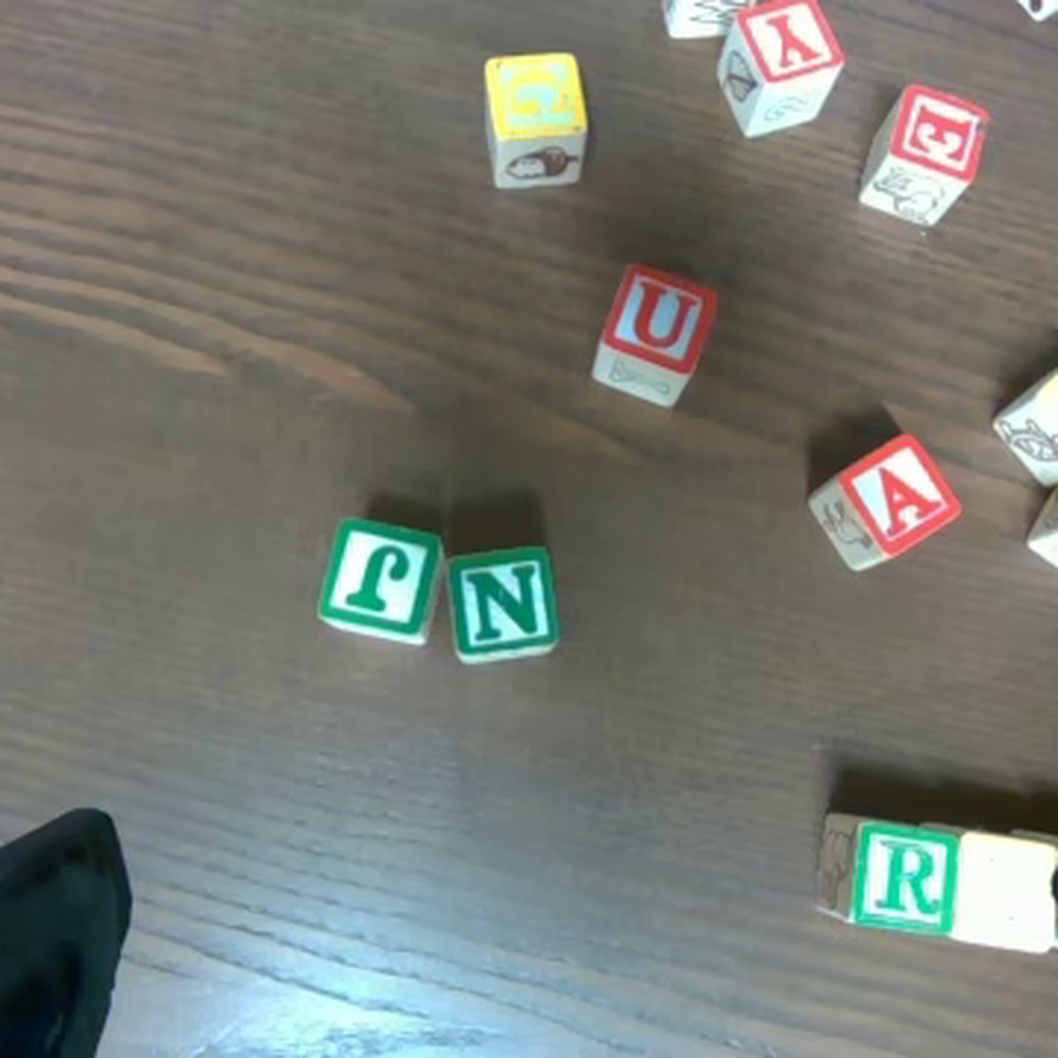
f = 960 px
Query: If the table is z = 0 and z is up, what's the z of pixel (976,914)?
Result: 30 mm
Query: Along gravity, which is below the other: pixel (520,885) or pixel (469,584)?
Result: Pixel (520,885)
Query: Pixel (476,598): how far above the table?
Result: 30 mm
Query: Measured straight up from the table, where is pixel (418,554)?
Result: 31 mm
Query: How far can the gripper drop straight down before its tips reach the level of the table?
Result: 204 mm
